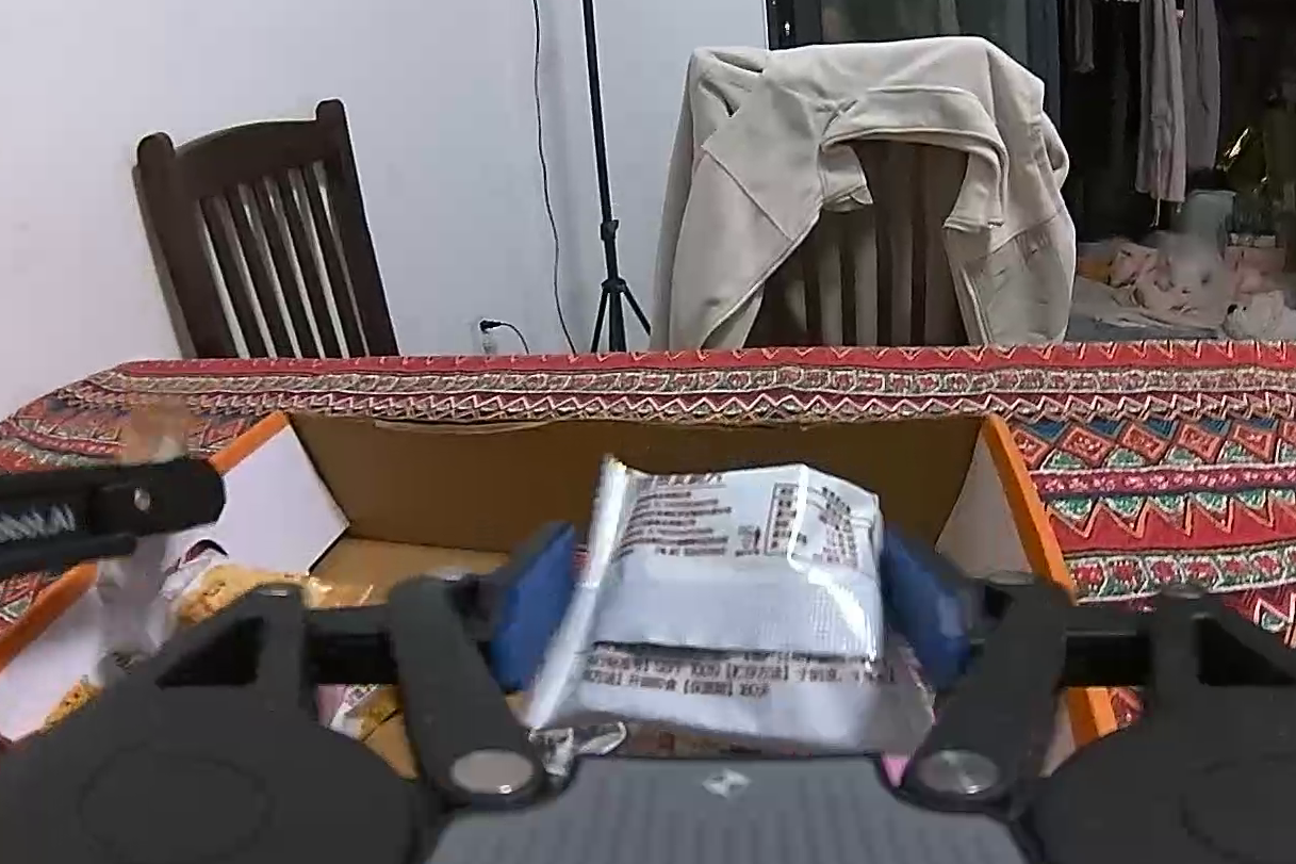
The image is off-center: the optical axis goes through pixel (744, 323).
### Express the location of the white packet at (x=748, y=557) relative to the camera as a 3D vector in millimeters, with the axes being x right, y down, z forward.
[3, 34, 127]

